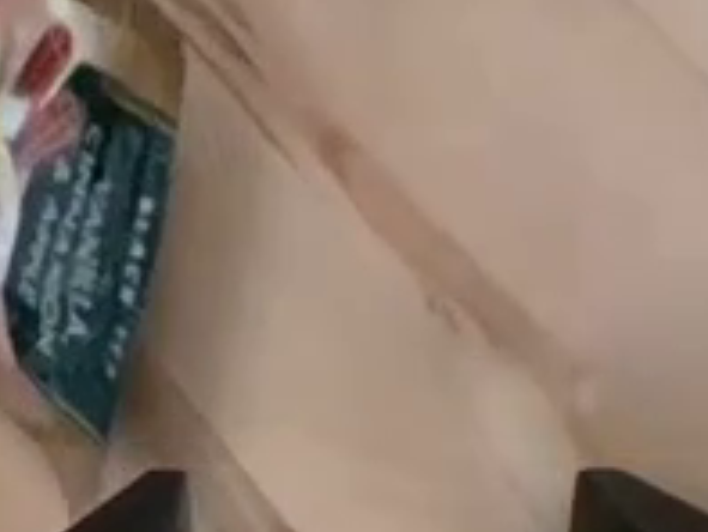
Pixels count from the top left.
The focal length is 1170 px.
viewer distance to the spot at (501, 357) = 5 inches
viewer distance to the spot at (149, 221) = 6 inches
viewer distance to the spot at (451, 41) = 5 inches
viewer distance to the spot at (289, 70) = 5 inches
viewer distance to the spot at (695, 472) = 4 inches
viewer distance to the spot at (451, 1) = 5 inches
